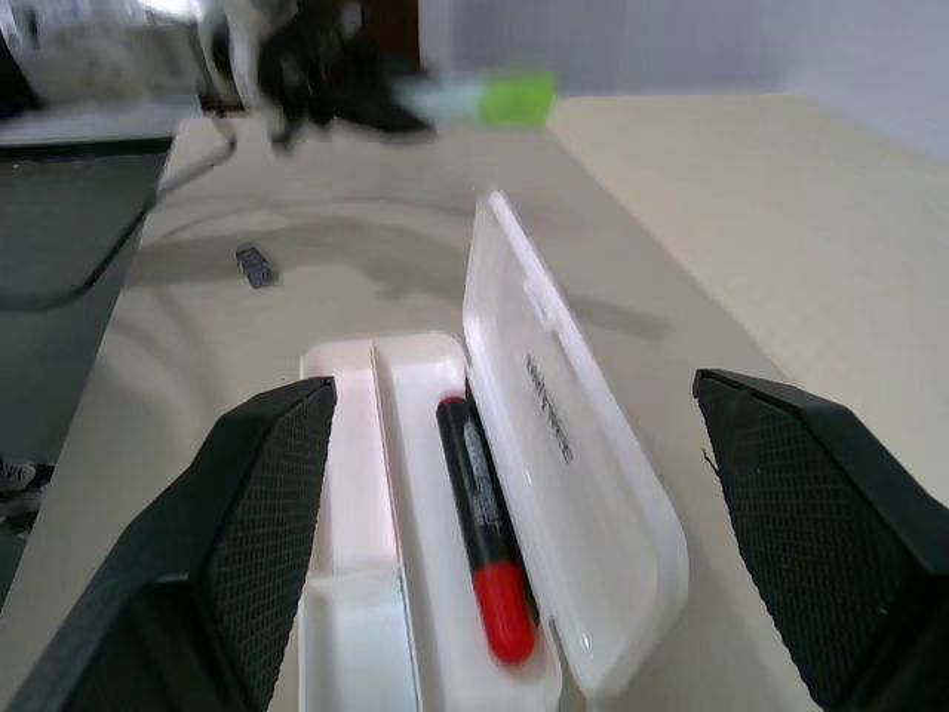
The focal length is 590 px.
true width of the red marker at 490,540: 0.018 metres
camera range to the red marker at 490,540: 0.225 metres
